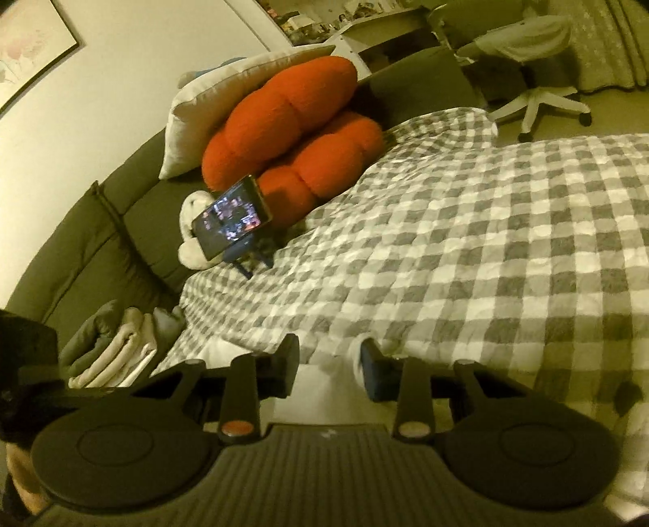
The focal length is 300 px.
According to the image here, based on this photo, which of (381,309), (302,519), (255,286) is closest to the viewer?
(302,519)

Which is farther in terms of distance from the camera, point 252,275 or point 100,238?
point 100,238

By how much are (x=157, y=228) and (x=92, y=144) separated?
1.604ft

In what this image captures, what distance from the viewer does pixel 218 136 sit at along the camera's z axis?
0.477 meters

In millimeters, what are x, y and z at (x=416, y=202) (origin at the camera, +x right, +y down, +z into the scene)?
(90, -66, 283)

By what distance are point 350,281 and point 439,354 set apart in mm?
116

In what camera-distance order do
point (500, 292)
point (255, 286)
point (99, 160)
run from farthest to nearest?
point (99, 160) → point (255, 286) → point (500, 292)

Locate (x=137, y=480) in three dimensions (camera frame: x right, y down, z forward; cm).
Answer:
(-3.3, 3.7, 3.5)

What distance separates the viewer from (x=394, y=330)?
0.194m

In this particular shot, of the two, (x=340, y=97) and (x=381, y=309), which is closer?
(x=381, y=309)

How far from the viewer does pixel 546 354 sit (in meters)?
0.115

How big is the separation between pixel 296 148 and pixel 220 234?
0.197 m

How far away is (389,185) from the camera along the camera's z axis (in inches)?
15.60

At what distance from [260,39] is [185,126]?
986 mm

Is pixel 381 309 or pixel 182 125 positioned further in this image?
pixel 182 125

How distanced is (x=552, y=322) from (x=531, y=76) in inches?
58.54

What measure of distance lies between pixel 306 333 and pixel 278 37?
1326 mm

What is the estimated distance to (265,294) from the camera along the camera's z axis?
38.5 centimetres

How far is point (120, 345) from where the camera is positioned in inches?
16.54

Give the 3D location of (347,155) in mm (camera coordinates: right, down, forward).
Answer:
(36, -183, 461)

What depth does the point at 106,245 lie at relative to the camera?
2.087 ft

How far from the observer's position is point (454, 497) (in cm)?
3.5

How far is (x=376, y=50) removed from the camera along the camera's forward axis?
1.229 m
